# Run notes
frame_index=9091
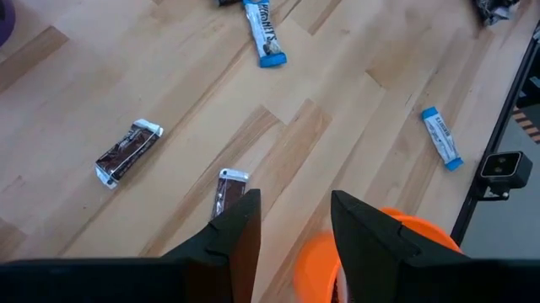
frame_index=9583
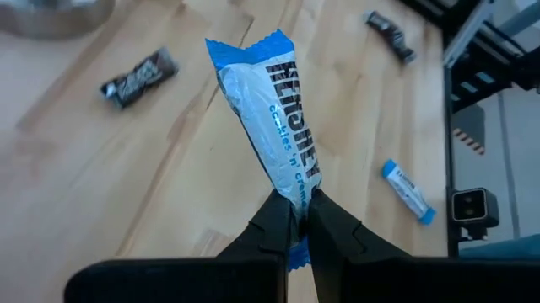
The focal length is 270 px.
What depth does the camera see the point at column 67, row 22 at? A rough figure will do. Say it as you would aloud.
two hundred fifty-one millimetres
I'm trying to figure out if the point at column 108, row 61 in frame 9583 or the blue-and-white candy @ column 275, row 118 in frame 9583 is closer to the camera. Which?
the blue-and-white candy @ column 275, row 118 in frame 9583
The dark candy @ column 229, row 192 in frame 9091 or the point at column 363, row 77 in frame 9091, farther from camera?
the point at column 363, row 77 in frame 9091
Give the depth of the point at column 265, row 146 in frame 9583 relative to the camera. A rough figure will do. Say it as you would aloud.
ninety-three millimetres
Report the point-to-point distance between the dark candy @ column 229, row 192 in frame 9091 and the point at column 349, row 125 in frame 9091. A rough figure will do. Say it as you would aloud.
one hundred eighty-one millimetres
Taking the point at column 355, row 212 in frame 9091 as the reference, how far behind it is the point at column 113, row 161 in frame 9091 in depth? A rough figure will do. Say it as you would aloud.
one hundred eighty millimetres
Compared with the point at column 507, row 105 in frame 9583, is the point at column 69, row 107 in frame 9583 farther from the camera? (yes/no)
no
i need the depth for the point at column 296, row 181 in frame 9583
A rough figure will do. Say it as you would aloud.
ninety-four millimetres
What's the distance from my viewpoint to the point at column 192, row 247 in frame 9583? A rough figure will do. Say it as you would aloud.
two hundred forty-three millimetres
